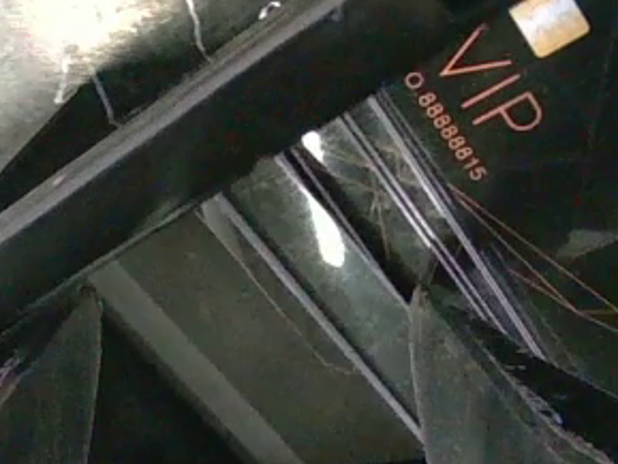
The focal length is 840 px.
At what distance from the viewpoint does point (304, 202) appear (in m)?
0.169

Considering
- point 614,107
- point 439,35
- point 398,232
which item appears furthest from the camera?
point 398,232

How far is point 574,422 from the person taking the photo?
0.088 metres

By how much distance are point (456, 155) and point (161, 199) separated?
0.279ft

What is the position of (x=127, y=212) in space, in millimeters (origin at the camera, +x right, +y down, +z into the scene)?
(-18, -2, 83)

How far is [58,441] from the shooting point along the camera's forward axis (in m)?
0.115

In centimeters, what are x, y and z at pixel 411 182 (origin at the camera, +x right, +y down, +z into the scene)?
(1.9, -0.9, 16.1)

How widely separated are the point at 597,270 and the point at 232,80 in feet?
0.362

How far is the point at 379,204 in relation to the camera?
0.165 metres

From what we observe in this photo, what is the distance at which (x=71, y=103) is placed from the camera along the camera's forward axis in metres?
0.160

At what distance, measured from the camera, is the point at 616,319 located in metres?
0.167

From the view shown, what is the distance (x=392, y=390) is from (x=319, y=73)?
0.134 metres

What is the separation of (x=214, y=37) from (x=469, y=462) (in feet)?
0.293

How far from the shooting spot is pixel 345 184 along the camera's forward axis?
16.5cm

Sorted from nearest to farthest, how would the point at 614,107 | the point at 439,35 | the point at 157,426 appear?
the point at 439,35 < the point at 614,107 < the point at 157,426

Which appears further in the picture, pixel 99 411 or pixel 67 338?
pixel 99 411

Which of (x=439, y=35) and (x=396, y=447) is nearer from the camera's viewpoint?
(x=439, y=35)

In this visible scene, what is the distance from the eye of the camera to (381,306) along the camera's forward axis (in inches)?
7.14

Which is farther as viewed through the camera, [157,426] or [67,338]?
[157,426]

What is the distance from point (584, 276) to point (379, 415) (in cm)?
6.2

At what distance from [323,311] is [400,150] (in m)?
0.045

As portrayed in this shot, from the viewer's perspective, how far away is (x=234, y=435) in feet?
0.695

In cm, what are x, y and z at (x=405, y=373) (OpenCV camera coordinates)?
(2.1, 3.1, 19.0)
